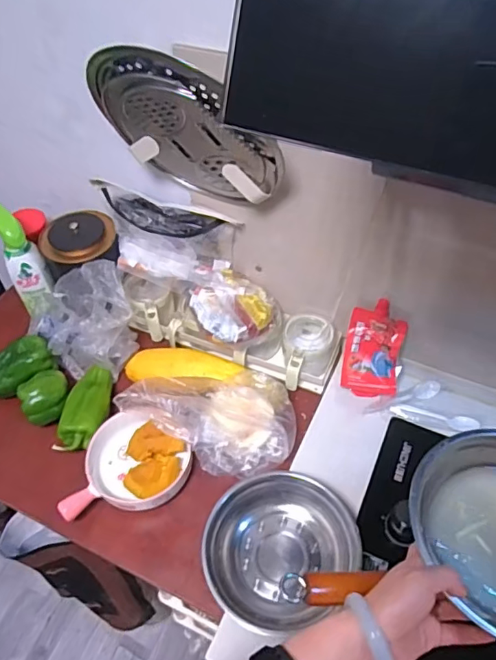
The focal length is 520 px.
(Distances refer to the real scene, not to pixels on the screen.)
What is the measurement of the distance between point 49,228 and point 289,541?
63.6 centimetres

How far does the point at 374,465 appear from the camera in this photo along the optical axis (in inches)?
30.39

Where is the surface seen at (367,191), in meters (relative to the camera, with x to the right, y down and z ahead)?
(0.152, -0.176, 0.661)

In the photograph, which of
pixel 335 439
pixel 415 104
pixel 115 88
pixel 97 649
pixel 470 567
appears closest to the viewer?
pixel 470 567

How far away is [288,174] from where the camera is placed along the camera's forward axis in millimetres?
677

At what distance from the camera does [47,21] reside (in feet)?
2.30

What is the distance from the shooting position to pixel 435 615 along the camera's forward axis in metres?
0.47

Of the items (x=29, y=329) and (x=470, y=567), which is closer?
(x=470, y=567)

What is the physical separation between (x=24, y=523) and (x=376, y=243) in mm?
684

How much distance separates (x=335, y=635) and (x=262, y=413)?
0.39m

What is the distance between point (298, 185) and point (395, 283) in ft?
0.66

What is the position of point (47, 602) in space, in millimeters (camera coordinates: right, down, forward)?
(-506, 688, 1306)

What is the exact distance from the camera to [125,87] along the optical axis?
0.60 m

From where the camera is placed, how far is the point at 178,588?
68.1 cm

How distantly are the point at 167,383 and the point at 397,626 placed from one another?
1.403ft

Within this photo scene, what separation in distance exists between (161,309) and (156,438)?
0.798 ft

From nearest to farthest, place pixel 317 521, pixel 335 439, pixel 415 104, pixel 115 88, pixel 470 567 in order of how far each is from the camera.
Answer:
pixel 470 567 < pixel 115 88 < pixel 317 521 < pixel 335 439 < pixel 415 104

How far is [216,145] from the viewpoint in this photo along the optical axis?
64.1cm

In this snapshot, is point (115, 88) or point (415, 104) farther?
point (415, 104)

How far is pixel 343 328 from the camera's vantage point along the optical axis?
0.85 metres

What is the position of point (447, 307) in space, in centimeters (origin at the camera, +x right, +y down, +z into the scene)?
(32.4, -3.6, 84.3)

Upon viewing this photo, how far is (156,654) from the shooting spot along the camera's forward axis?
1258mm

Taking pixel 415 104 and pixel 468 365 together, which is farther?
pixel 415 104
